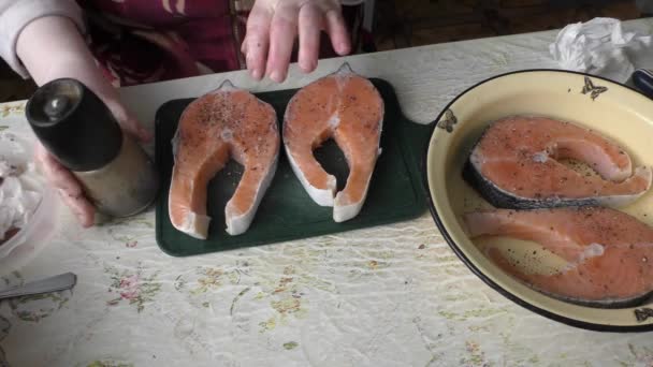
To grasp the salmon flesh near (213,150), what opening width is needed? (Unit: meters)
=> 0.099
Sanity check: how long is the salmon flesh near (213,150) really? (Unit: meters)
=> 0.143
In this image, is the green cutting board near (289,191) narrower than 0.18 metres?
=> Yes
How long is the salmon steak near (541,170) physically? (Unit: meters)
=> 0.166
